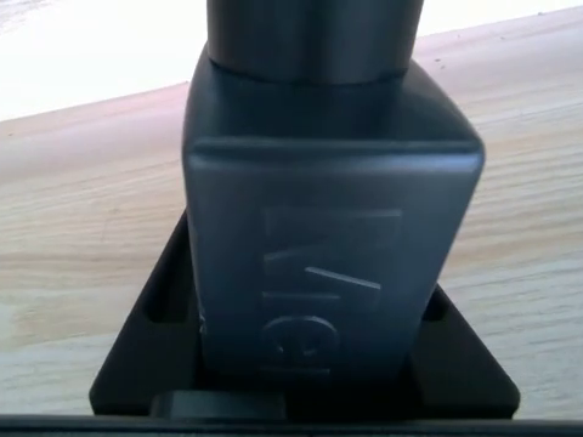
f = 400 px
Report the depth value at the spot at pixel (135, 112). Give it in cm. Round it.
34 cm
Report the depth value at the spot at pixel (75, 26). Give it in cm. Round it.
34 cm
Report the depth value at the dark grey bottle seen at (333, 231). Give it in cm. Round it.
6 cm
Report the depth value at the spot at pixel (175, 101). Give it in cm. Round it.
34 cm
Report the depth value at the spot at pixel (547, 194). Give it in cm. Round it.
19 cm
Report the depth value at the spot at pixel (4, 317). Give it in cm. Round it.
16 cm
